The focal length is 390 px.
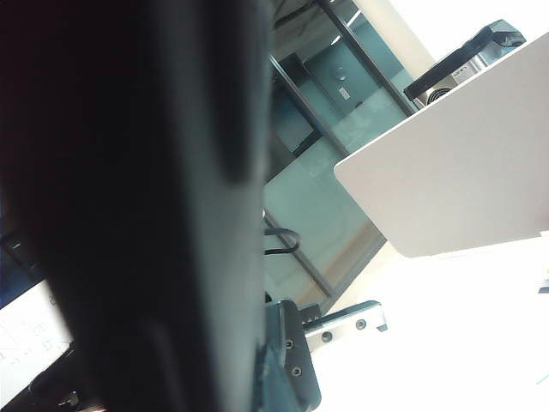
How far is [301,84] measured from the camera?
3.458 meters

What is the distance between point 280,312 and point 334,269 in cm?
344.4

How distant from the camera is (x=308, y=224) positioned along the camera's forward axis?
3.549 meters

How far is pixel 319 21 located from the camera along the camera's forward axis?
347.3 centimetres

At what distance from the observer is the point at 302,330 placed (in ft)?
0.711

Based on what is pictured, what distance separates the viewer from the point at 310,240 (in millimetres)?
3552

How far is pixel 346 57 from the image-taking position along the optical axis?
11.573 feet

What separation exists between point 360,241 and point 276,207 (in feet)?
2.802

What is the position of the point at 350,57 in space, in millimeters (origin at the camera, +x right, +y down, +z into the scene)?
(641, -1326, 3535)

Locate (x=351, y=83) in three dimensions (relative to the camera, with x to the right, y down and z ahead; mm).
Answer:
(651, -1097, 3543)

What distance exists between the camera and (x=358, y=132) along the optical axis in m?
3.569

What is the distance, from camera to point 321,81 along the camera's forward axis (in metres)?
3.490

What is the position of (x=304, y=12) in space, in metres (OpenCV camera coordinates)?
(0.224, -1.689, 3.444)

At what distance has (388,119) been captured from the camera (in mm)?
3616
